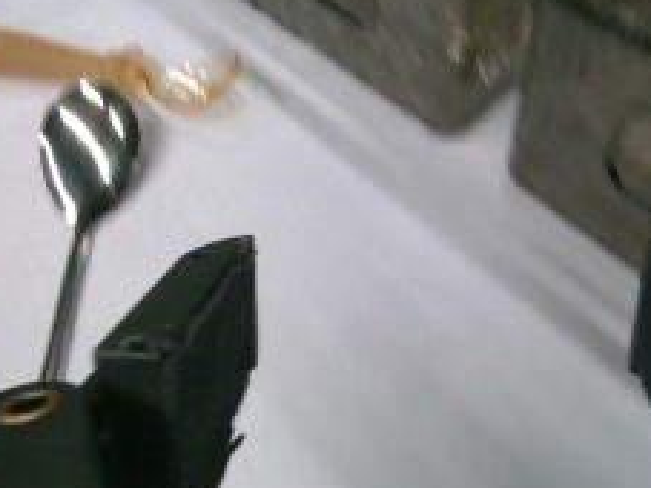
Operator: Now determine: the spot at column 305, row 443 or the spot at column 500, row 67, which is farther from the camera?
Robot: the spot at column 500, row 67
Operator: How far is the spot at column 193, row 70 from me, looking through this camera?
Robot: approx. 10.1 inches
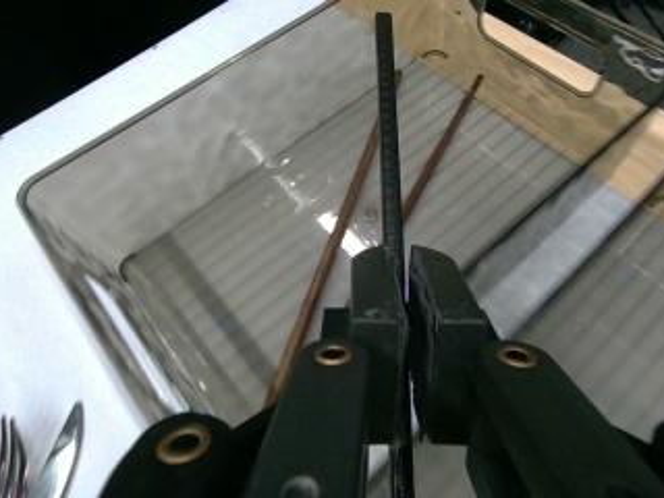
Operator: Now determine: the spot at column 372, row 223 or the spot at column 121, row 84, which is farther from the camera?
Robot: the spot at column 121, row 84
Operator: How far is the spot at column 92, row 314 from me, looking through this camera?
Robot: approx. 6.7 inches
